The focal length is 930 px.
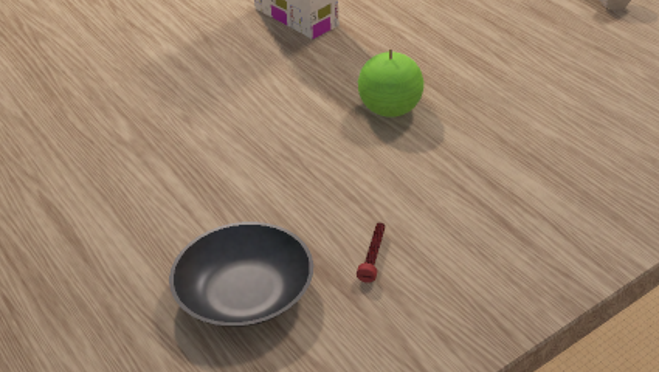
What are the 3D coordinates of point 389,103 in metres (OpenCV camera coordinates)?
(0.054, -0.074, 0.827)

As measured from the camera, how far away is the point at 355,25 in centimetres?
98.3

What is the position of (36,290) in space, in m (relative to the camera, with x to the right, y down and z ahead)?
(-0.219, 0.078, 0.717)

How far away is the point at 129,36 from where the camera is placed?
38.79 inches

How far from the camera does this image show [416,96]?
32.84 inches

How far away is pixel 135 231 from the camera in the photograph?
2.493 ft

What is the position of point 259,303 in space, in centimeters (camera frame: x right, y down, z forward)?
(-5.1, 8.6, 68.9)

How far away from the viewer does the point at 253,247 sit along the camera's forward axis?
0.727 m

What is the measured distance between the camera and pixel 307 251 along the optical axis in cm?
70.1

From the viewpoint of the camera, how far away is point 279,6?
980mm

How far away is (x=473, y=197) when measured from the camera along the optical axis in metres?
0.770

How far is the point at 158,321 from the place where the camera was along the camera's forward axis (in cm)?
68.6
